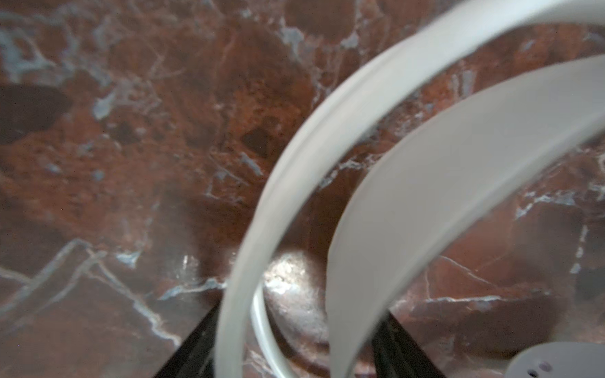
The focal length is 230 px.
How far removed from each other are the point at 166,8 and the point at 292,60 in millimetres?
35

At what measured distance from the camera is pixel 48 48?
5.8 cm

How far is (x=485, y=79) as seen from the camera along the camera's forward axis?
0.264 ft

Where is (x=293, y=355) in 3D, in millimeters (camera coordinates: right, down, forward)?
(-5, 74, 111)

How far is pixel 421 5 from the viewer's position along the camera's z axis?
0.228ft

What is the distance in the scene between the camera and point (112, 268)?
0.082 metres

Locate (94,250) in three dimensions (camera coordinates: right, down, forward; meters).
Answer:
(-0.073, 0.020, 0.078)

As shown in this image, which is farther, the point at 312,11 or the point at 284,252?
the point at 284,252

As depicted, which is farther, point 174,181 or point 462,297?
point 462,297

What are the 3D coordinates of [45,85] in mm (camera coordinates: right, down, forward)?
(-71, -27, 61)

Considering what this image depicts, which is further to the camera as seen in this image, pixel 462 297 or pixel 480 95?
pixel 462 297

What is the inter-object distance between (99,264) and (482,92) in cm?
14.6

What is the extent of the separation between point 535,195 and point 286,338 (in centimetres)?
12.3

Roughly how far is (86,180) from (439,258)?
0.449ft

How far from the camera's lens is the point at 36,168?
67mm

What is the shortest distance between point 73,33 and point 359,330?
4.59 inches

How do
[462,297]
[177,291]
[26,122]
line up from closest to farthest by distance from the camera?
1. [26,122]
2. [177,291]
3. [462,297]

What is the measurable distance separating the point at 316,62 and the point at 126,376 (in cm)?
14.2

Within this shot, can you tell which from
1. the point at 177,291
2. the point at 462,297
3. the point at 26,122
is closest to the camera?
the point at 26,122

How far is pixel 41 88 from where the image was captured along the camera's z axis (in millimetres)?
61

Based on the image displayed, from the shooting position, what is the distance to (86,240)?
0.077m

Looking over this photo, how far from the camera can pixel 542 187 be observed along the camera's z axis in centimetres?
10.1

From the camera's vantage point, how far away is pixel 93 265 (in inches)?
3.15
